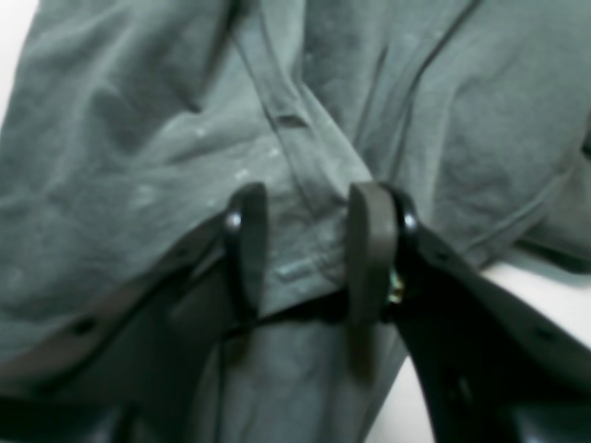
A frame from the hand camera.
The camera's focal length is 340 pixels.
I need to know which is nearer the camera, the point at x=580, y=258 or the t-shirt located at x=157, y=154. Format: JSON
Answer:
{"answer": "t-shirt located at x=157, y=154"}
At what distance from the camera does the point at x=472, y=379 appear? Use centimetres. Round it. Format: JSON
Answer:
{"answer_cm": 6}
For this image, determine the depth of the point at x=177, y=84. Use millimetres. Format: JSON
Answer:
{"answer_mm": 128}
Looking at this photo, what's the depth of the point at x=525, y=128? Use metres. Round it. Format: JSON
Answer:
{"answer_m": 0.14}
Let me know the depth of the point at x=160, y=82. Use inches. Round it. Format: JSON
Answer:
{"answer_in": 5}
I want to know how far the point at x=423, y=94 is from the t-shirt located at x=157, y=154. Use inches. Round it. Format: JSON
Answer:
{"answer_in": 4}
